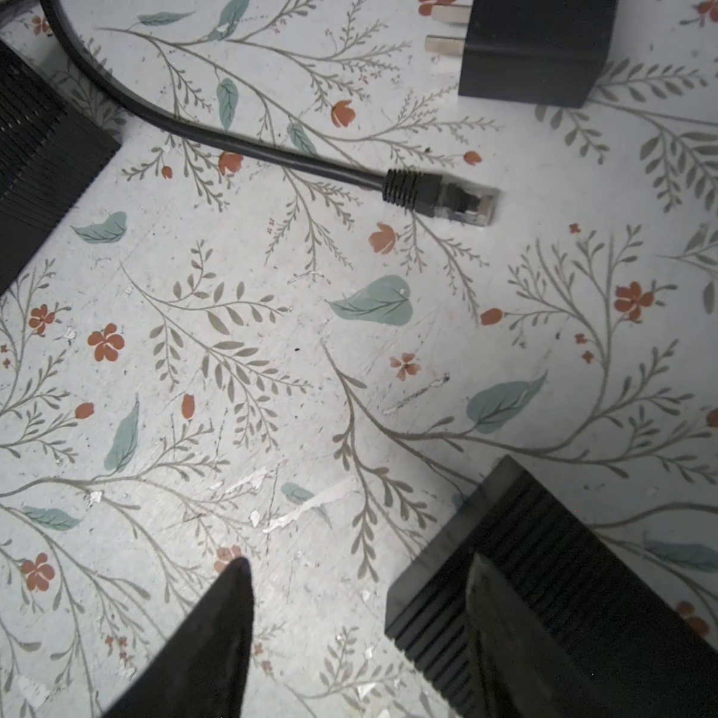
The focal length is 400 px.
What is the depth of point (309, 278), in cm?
16.9
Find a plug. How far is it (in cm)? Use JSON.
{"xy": [535, 51], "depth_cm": 13.9}
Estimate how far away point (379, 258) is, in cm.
16.5
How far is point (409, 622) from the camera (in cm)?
12.5
